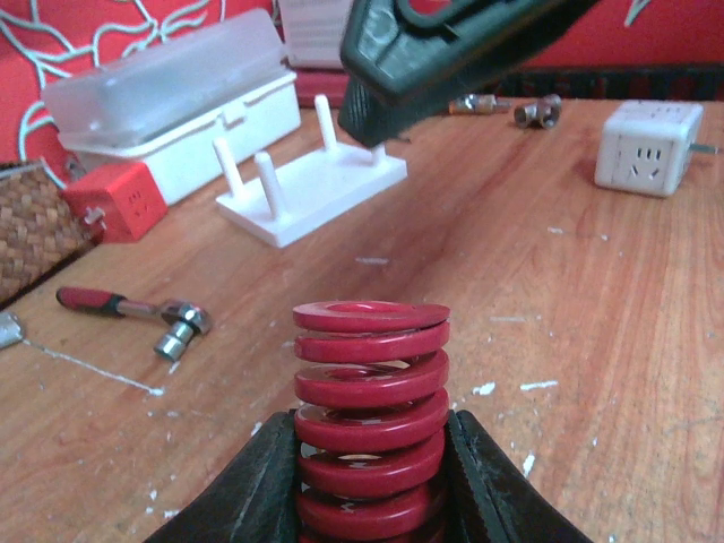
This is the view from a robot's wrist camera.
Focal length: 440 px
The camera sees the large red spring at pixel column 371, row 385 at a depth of 2.7 in.
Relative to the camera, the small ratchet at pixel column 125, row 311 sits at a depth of 12.7 in.
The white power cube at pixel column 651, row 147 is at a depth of 12.7 in.
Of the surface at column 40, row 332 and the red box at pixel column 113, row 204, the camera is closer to the surface at column 40, row 332.
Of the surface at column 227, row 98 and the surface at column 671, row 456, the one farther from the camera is the surface at column 227, row 98.
